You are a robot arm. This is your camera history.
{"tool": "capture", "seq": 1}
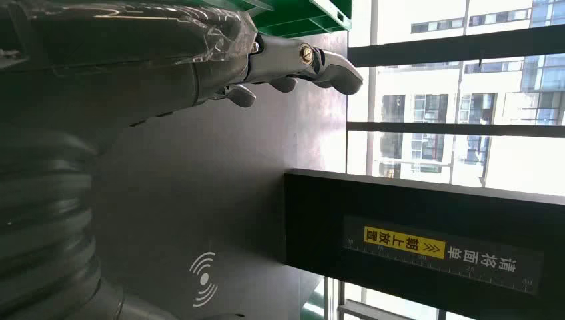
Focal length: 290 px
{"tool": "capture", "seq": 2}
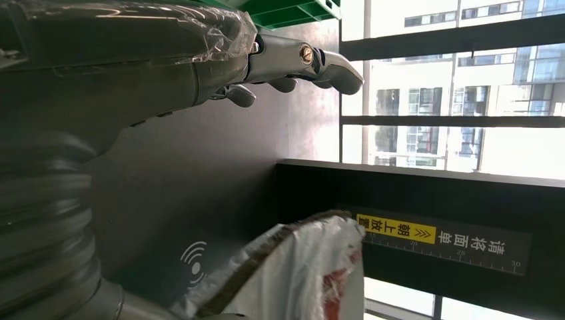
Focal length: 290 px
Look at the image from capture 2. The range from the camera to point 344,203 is fifteen inches.
